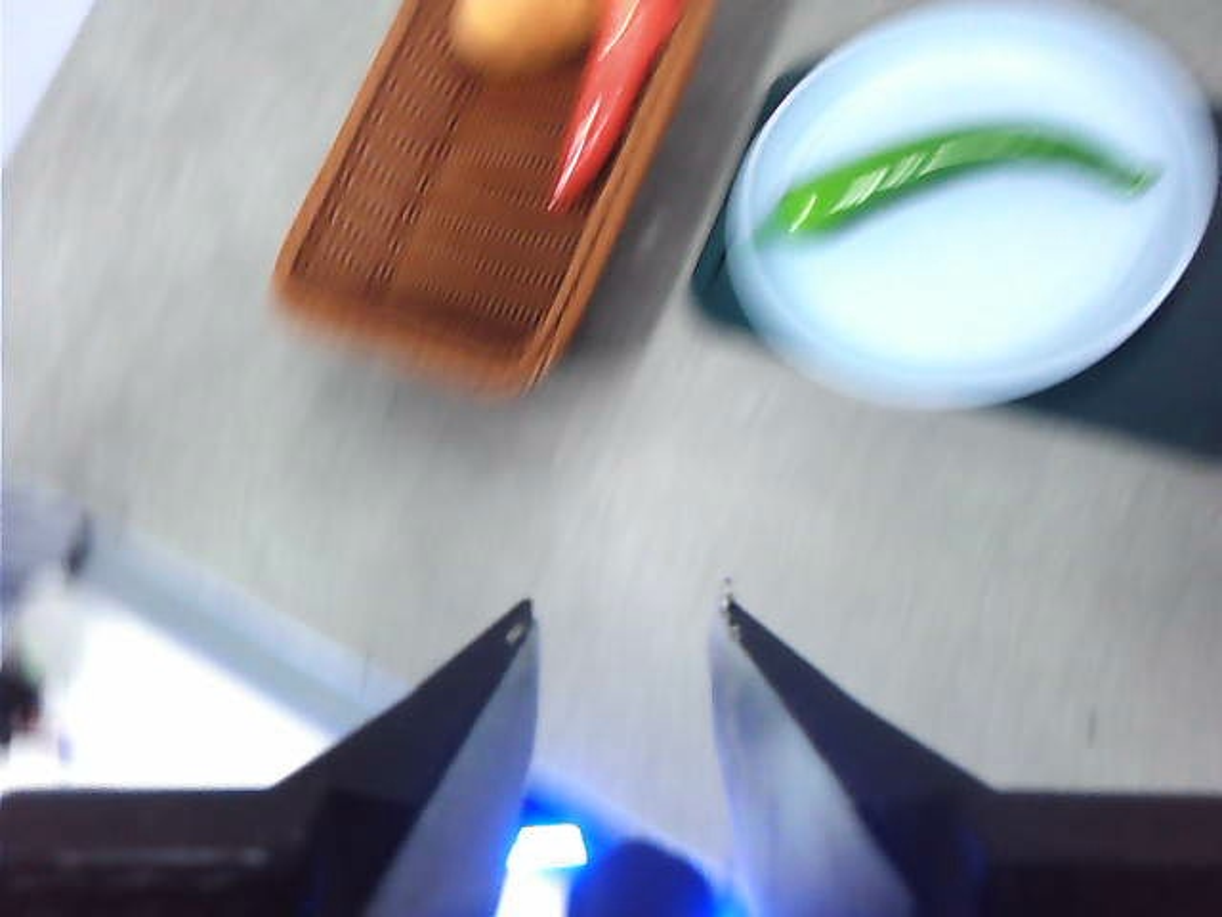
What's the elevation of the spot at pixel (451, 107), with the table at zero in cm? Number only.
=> 2.3
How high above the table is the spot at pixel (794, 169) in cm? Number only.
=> 2.0
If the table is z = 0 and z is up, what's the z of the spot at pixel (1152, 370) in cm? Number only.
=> 0.0
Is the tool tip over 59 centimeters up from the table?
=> No.
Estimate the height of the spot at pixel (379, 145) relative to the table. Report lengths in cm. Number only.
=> 4.9
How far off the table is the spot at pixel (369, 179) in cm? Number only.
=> 4.4
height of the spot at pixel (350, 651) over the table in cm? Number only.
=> 0.0
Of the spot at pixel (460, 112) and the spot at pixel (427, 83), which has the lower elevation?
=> spot at pixel (460, 112)
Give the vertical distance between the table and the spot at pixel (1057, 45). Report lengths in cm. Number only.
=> 2.5
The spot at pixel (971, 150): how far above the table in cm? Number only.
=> 3.1
